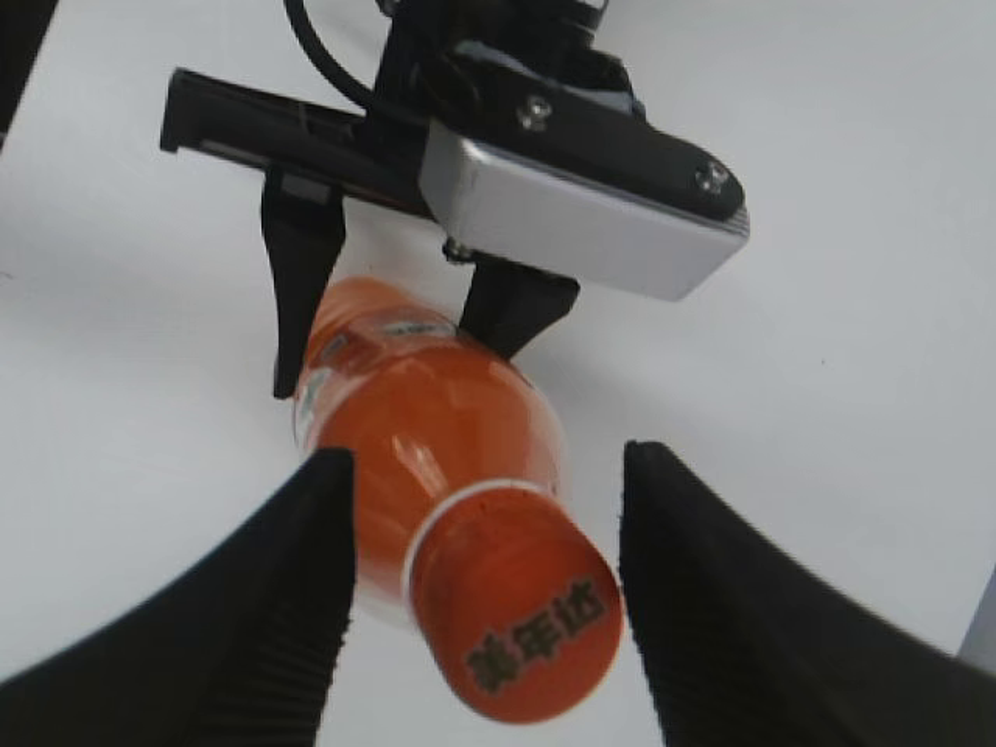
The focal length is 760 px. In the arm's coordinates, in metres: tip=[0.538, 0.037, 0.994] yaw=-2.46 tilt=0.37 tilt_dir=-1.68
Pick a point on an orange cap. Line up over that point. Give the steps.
Orange cap: at (520, 599)
Spot straight below the gripper: (494, 504)
Error right in the image ≈ -0.001 m
Error up in the image ≈ -0.009 m
Image right, in the arm's axes = (cos(yaw), sin(yaw)) = (cos(-2.46), sin(-2.46)) = (-0.777, -0.630)
Image up, in the arm's axes = (-sin(yaw), cos(yaw)) = (0.630, -0.777)
Move = error right × image right + error up × image up = -0.001 × (-0.777, -0.630) + (-0.009) × (0.630, -0.777) = (-0.005, 0.008) m
Target = tip + move = (0.538, 0.037) + (-0.005, 0.008) = (0.533, 0.045) m
Length of the move = √((-0.005)² + 0.008²) = 0.009 m
Lined up to begin with (within 0.02 m)? 0.009 < 0.02, so yes
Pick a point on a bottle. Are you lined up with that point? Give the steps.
Bottle: at (434, 406)
Spot straight below the gripper: (494, 504)
Error right in the image ≈ -0.003 m
Error up in the image ≈ 0.009 m
Image right, in the arm's axes = (cos(yaw), sin(yaw)) = (cos(-2.46), sin(-2.46)) = (-0.777, -0.630)
Image up, in the arm's axes = (-sin(yaw), cos(yaw)) = (0.630, -0.777)
Move = error right × image right + error up × image up = -0.003 × (-0.777, -0.630) + 0.009 × (0.630, -0.777) = (0.008, -0.005) m
Target = tip + move = (0.538, 0.037) + (0.008, -0.005) = (0.546, 0.032) m
Length of the move = √(0.008² + (-0.005)²) = 0.009 m
Lined up (within 0.02 m)? 0.009 < 0.02, so yes
